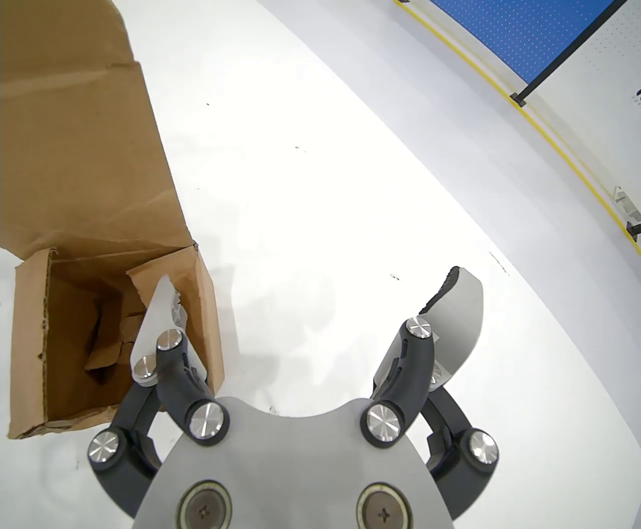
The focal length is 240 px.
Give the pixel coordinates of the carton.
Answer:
(75,149)

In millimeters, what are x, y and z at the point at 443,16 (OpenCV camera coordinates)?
(1228, -2085, 1810)

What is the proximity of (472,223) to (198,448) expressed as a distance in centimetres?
34.4

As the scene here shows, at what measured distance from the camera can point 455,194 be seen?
4.200ft

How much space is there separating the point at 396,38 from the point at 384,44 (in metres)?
0.18

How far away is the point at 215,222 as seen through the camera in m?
0.22

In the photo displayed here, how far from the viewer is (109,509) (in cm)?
14.4

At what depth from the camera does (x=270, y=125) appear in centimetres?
27.2

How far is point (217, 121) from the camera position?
25.9 centimetres

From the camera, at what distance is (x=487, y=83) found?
1.77m

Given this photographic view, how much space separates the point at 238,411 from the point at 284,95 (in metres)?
0.34

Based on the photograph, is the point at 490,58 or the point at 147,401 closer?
the point at 147,401

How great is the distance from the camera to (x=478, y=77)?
1.77 m

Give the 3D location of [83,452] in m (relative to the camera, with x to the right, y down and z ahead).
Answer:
(-0.142, 0.126, 0.151)

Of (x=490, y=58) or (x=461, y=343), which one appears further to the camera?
(x=490, y=58)

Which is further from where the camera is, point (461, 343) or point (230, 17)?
point (230, 17)

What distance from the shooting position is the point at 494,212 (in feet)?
4.28

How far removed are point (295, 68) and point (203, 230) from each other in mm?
265
